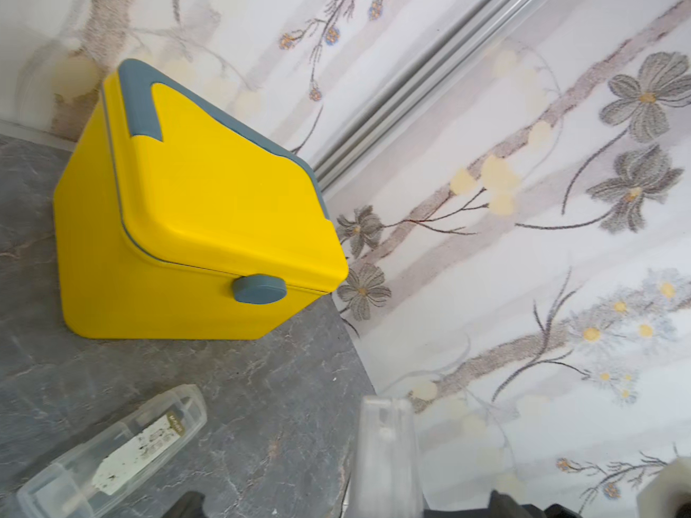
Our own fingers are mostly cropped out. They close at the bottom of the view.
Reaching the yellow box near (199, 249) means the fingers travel ten centimetres to the left, two centimetres up and sixteen centimetres forward.
